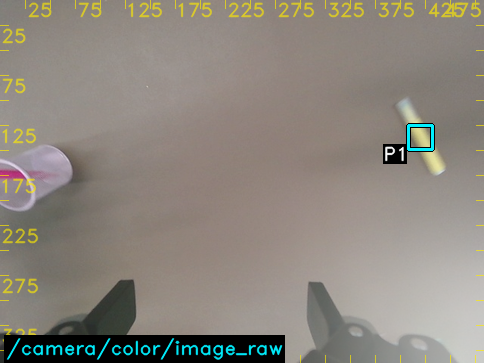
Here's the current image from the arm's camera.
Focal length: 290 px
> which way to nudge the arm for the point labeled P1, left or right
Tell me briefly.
Right, as far as I can tell.
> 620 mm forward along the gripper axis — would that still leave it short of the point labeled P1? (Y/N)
N
